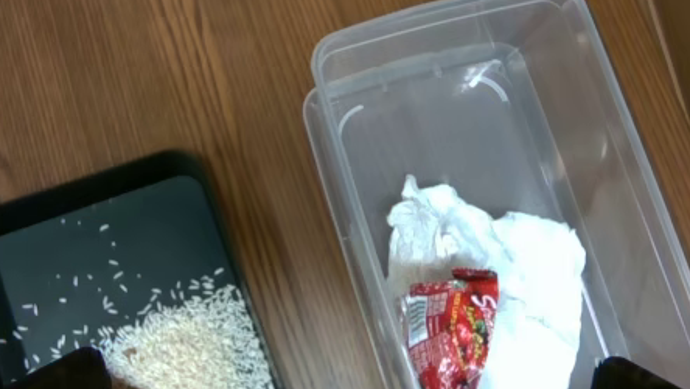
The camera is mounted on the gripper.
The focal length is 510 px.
1. How far is the point at (392, 347) from where the picture was taken? Report lengths in mm.
roughly 339mm
2. Tell me the distance between the camera and the point at (17, 325). Report lengths in mm.
roughly 345mm
3. What's the depth of the point at (442, 248) in this frame? Report lengths in mm.
roughly 365mm
